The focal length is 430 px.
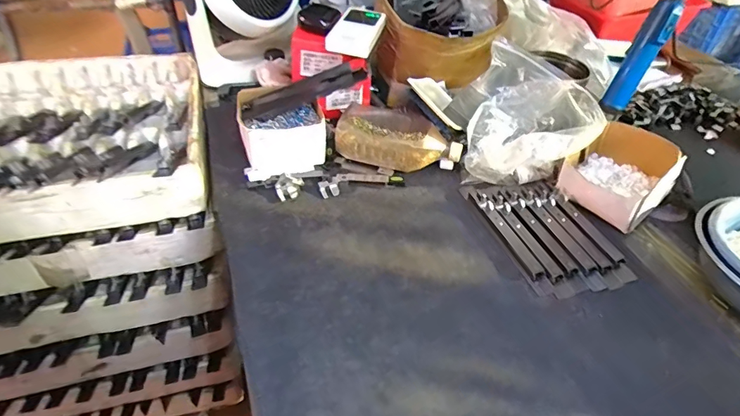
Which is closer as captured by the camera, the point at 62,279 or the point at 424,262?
the point at 424,262

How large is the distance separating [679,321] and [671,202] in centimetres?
23.6

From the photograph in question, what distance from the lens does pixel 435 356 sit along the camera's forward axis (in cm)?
47.8

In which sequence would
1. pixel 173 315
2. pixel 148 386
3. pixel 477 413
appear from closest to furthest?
1. pixel 477 413
2. pixel 173 315
3. pixel 148 386

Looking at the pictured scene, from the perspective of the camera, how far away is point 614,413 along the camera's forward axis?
17.39 inches

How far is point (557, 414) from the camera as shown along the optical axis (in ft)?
1.441

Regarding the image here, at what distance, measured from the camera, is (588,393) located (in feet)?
1.498

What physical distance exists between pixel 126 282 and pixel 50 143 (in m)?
0.260

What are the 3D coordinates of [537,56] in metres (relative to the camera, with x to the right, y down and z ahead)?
(0.339, -0.306, 0.879)

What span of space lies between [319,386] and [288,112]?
1.538ft

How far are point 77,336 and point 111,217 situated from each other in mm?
274

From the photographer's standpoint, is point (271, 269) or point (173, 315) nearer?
point (271, 269)

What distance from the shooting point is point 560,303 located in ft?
1.781

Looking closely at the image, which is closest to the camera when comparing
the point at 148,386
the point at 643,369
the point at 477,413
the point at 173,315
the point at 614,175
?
the point at 477,413

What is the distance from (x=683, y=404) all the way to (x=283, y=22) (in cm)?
89.8

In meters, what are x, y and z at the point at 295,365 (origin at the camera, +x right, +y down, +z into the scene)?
(-0.079, 0.167, 0.461)

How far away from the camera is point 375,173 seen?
2.373ft

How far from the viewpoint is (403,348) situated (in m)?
0.485

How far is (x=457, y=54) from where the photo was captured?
2.599ft

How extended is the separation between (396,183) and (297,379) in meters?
0.353

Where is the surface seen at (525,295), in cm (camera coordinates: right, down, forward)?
(19.6, 11.1, 54.9)

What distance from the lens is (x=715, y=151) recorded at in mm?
811
